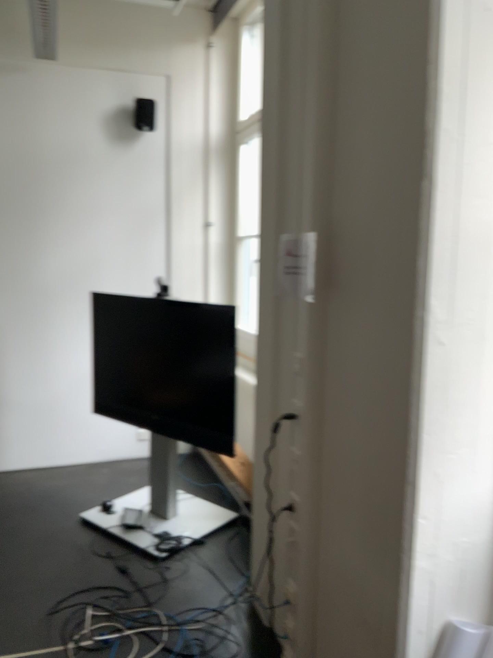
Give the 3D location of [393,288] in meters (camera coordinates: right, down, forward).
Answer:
(0.42, -0.10, 1.58)

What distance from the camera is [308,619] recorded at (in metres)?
2.04

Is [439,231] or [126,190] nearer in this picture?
[439,231]

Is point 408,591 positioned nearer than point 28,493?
Yes

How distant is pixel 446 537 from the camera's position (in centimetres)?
148

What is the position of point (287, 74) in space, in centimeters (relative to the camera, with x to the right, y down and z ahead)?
(17, -102, 229)

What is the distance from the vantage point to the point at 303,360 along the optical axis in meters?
2.08

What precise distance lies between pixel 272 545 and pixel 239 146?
3.17 m

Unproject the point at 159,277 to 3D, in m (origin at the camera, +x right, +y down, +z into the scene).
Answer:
(-0.69, -0.35, 4.39)

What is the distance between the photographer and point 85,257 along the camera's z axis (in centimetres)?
423

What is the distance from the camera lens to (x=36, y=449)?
429 cm

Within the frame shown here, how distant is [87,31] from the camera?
4.01 meters

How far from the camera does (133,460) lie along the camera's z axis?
14.4 feet

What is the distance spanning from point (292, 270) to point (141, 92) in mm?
2713

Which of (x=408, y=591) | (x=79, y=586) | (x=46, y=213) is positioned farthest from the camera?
(x=46, y=213)

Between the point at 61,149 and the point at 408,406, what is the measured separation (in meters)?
3.50

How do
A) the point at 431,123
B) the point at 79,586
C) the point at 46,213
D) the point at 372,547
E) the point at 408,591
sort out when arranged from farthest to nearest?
the point at 46,213 → the point at 79,586 → the point at 372,547 → the point at 408,591 → the point at 431,123

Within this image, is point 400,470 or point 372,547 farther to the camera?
point 372,547

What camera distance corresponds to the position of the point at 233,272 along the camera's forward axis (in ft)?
15.1

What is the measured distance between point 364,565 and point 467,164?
124 centimetres

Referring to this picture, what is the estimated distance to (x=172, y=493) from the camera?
364 centimetres

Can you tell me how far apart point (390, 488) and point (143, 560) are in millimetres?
1861

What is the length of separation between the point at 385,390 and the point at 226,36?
12.1 ft
